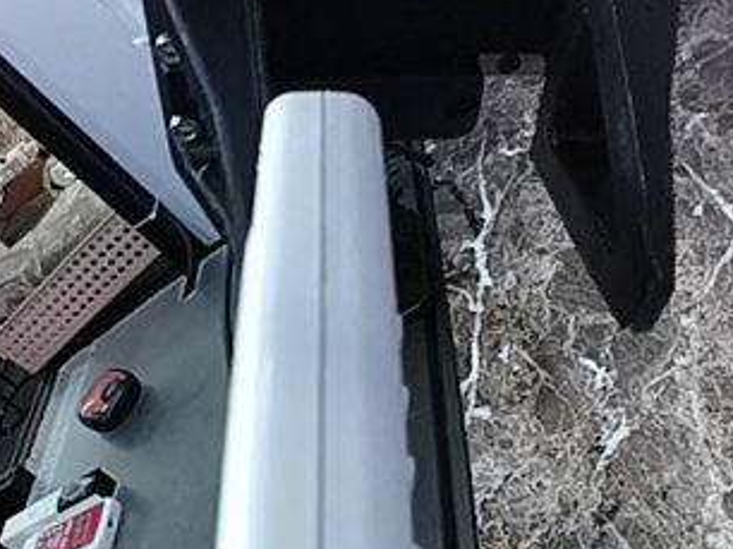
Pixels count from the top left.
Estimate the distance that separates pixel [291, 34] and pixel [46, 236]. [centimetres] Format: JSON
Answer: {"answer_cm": 88.8}
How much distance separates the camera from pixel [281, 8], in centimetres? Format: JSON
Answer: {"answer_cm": 16.5}
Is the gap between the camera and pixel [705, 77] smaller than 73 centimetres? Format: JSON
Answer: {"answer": true}
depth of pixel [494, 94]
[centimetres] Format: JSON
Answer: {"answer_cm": 70.6}
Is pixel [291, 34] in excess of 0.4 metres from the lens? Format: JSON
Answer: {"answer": false}
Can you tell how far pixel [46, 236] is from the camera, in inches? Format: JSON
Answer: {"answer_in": 38.3}
